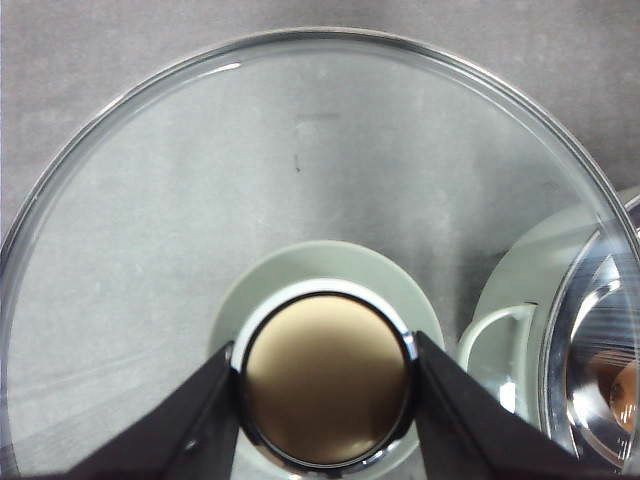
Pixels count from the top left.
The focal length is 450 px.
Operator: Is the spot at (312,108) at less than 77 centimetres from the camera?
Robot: yes
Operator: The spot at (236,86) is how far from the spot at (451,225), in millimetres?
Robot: ~222 millimetres
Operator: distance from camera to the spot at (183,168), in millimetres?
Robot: That's 390 millimetres.
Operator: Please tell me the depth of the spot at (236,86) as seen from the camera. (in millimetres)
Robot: 400 millimetres.
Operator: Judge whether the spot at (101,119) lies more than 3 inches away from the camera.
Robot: yes
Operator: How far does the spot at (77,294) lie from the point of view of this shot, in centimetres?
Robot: Roughly 37.6 centimetres.
